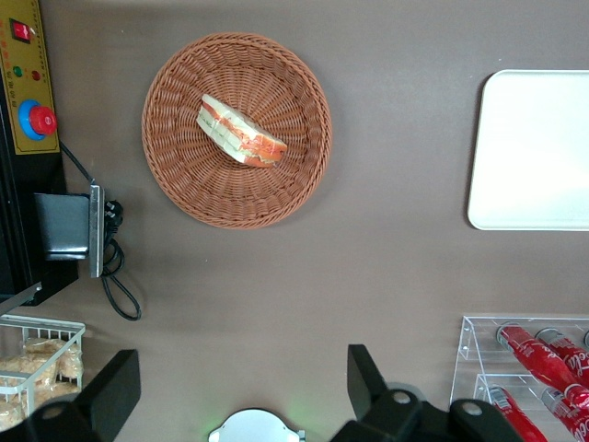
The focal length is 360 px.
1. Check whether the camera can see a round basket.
yes
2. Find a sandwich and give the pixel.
(239, 132)
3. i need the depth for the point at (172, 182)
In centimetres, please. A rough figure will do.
57
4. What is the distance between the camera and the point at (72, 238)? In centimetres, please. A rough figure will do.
58
